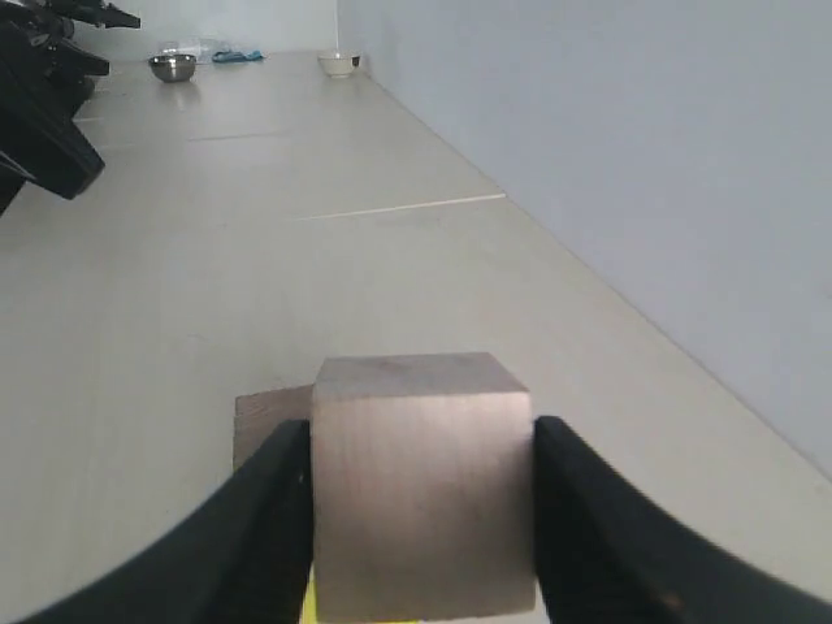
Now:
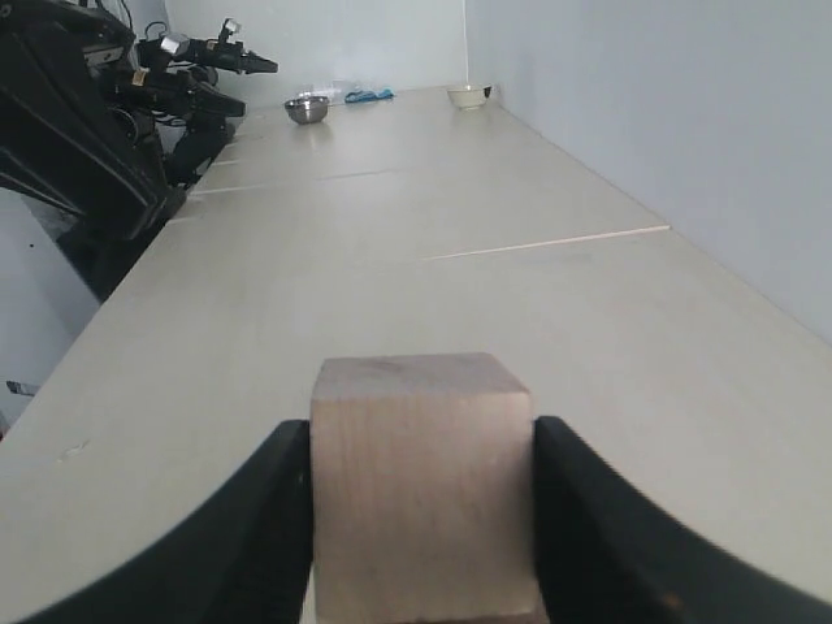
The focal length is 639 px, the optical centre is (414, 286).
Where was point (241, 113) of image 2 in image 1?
[106, 72]
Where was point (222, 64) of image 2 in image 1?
[81, 16]
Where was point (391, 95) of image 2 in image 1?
[261, 57]
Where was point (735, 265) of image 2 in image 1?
[552, 226]
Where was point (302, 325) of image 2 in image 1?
[178, 279]
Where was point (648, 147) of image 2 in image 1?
[490, 124]
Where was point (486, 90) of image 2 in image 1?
[355, 59]
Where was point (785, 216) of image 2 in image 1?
[585, 186]
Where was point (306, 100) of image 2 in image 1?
[171, 58]
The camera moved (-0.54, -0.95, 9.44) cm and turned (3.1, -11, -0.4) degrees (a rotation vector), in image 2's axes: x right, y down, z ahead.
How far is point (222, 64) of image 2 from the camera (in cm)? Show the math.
In image 1: (81, 16)
Lens distortion: small
Without the rotation = (81, 16) rotated by (-3.1, 11, 0.4) degrees = (231, 72)
Parallax in x = 231 − 222 = 9 px, too small to triangulate
Estimated depth ≈ 157.5 cm
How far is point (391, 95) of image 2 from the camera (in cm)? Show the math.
In image 1: (261, 57)
Lens distortion: small
Without the rotation = (261, 57) rotated by (-3.1, 11, 0.4) degrees = (389, 100)
Parallax in y = 100 − 95 = 5 px, too small to triangulate
Estimated depth ≈ 190.2 cm
